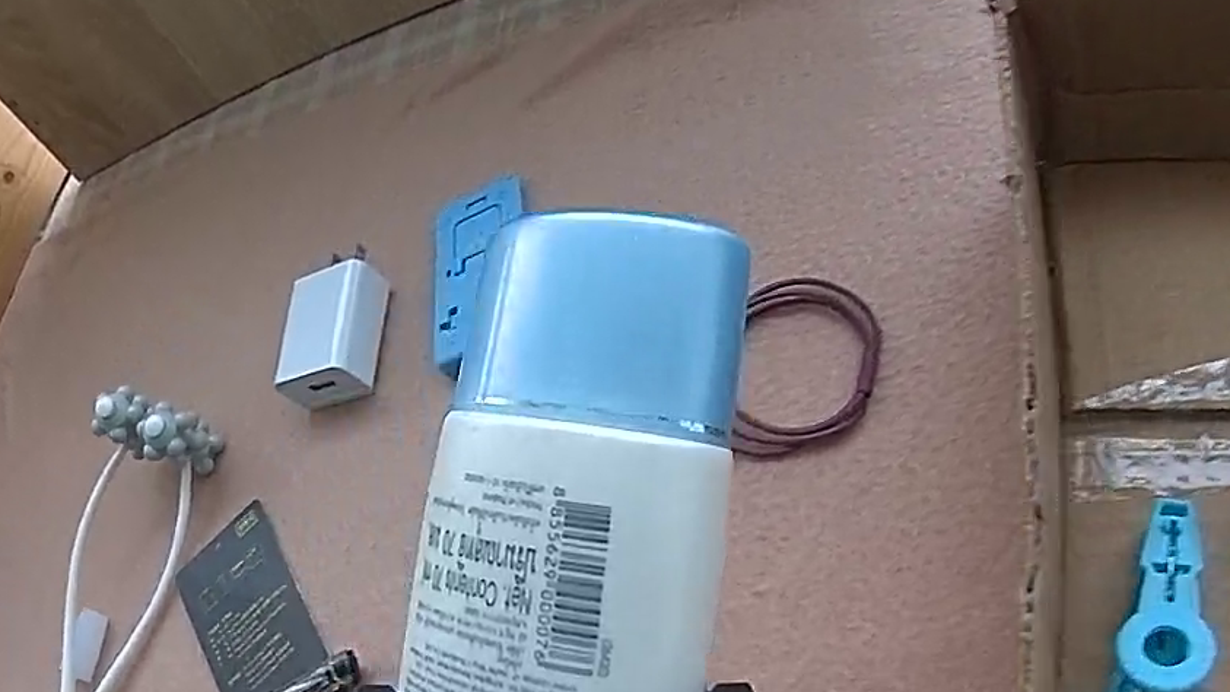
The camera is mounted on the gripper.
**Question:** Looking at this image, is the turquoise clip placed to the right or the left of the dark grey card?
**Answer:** right

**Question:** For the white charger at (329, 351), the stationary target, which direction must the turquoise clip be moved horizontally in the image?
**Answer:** left

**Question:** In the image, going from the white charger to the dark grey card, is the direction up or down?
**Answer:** down

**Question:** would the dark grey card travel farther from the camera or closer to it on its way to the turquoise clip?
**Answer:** closer

